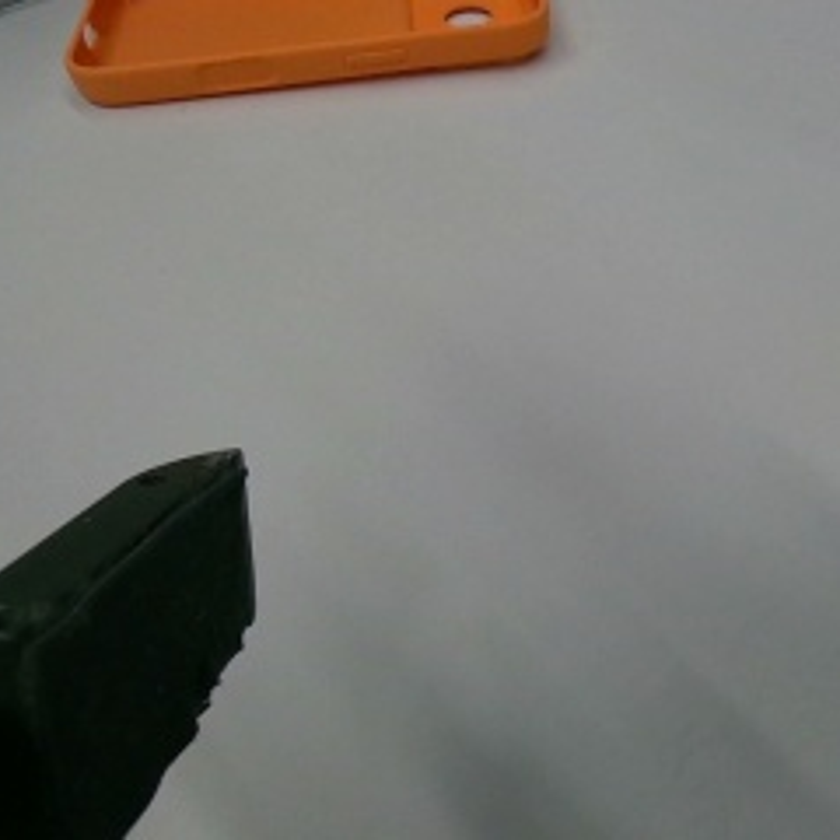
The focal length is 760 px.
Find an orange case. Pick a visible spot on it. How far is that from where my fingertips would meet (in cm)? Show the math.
Where the fingertips would meet: pixel (595, 464), depth ≈ 11.2 cm
Orange case: pixel (302, 47), depth ≈ 23.5 cm
Forward = object depth − fingertip depth = 23.5 − 11.2 = 12.3 cm
Right of the fingertips ≈ -8.1 cm
Down from the fingertips ≈ -12.2 cm
Total distance = √(forward² + right² + down²) = √(12.3² + (-8.1)² + (-12.2)²) = 19.1 cm
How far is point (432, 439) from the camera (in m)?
0.163
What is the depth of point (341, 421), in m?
0.167
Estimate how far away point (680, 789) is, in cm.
12.2
